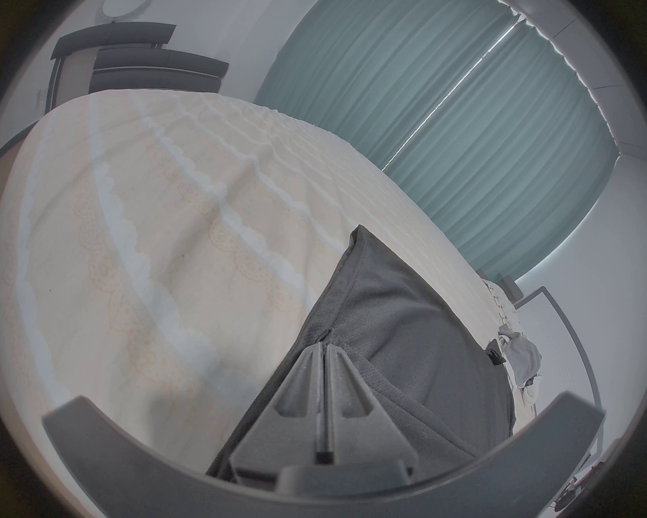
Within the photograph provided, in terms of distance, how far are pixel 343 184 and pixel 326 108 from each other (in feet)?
5.29

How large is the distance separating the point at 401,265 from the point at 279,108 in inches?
84.28

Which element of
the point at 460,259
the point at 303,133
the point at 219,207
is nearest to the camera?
the point at 219,207

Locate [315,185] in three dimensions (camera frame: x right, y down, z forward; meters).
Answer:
(-0.010, -0.110, 0.250)

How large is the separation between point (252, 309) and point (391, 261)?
0.546ft

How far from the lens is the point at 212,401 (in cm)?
5.8

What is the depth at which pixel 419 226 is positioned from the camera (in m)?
0.54

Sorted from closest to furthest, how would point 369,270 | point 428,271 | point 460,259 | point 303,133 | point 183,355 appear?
point 183,355, point 369,270, point 428,271, point 303,133, point 460,259

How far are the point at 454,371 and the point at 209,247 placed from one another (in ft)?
0.94

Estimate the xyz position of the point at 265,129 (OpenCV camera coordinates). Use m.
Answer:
(-0.124, -0.281, 0.315)

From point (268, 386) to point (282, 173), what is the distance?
231 millimetres

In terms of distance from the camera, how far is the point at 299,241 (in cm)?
15.5

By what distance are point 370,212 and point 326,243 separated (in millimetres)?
174

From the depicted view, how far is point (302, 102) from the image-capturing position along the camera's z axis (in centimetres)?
137.6

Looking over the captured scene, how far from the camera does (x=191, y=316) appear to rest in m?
0.07

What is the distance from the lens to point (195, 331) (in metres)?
0.07

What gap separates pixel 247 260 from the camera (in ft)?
0.38

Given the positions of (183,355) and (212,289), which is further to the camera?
(212,289)

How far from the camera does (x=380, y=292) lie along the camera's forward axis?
160 millimetres

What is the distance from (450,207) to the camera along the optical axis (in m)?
1.25

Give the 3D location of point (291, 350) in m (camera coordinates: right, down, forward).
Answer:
(-0.018, 0.053, 0.094)

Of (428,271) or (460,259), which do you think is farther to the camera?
(460,259)

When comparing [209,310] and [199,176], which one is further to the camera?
[199,176]
